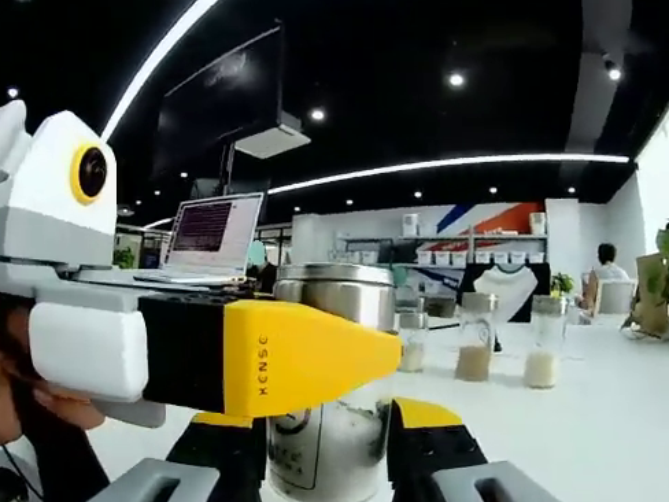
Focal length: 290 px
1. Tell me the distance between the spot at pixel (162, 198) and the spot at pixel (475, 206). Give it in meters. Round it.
About 6.2 m.
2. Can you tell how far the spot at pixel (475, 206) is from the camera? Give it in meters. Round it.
About 5.1 m.
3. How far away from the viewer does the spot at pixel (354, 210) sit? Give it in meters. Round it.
About 6.1 m.
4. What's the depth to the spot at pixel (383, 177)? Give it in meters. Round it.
About 5.4 m.
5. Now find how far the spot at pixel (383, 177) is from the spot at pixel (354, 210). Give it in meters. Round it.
About 1.1 m.
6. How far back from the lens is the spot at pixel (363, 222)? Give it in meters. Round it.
About 6.0 m.
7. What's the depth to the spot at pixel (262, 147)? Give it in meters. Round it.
About 3.4 m.
